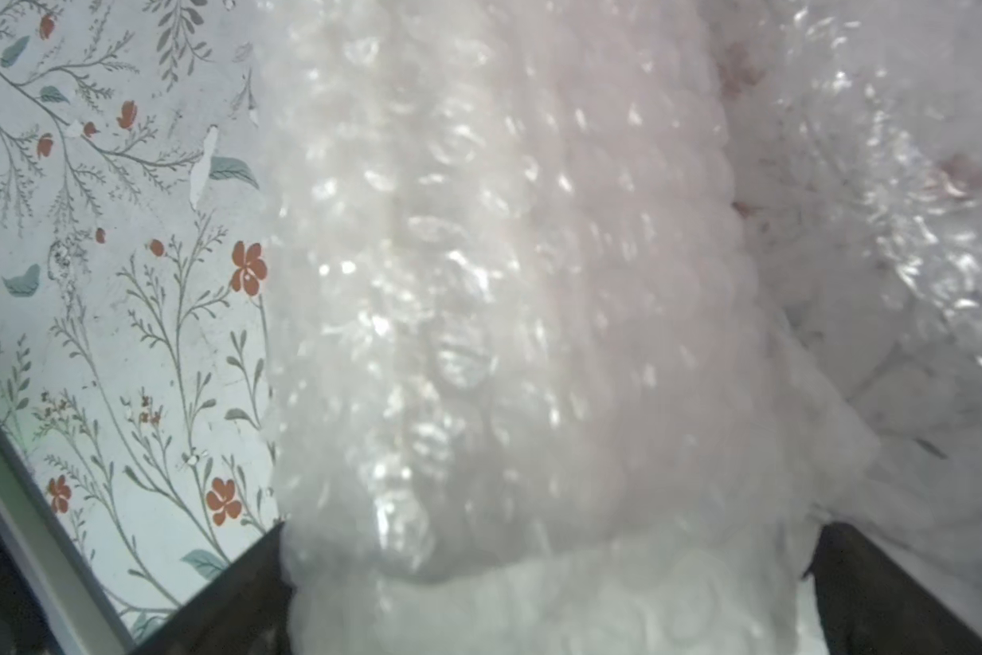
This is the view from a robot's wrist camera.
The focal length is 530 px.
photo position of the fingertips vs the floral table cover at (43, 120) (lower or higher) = lower
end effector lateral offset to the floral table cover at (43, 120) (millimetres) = 250 to the left
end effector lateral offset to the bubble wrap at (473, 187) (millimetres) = 14 to the left
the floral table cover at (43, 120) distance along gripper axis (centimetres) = 18.8
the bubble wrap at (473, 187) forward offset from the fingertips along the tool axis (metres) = 0.008
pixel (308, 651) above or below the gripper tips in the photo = below
